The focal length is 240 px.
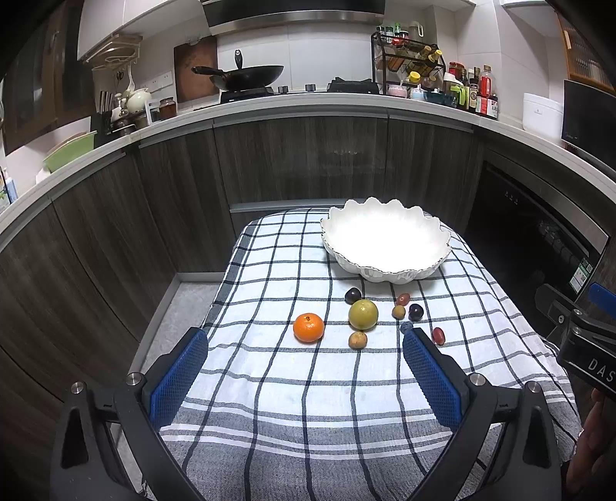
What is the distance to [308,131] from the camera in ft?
2.276

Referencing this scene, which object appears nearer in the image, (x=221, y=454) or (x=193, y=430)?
(x=221, y=454)

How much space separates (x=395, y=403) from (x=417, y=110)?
2.635 feet

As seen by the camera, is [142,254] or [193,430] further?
[142,254]

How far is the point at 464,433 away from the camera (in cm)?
4.1

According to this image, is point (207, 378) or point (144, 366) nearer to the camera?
point (207, 378)

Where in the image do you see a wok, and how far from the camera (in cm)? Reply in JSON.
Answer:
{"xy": [246, 75], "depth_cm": 69.6}

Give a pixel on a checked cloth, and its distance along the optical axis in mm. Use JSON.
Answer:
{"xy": [289, 385], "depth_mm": 293}

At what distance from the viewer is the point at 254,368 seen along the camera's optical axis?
31.7cm

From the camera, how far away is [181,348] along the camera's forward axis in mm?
83

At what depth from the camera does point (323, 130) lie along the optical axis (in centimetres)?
68.8

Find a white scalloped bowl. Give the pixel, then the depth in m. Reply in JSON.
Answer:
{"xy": [385, 247], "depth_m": 0.525}

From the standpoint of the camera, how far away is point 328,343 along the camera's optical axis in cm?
34.6

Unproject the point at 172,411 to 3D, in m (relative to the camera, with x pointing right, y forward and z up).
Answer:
(-0.050, 0.065, -0.056)

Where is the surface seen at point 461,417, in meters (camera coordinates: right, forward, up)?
(0.050, 0.051, -0.050)

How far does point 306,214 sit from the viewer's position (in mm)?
665

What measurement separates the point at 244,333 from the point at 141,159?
0.846 metres

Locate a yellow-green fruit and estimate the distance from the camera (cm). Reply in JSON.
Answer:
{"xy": [363, 314], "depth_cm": 34.6}

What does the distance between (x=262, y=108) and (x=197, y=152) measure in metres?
0.289

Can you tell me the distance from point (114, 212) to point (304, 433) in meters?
0.890

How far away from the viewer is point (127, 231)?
2.366 feet
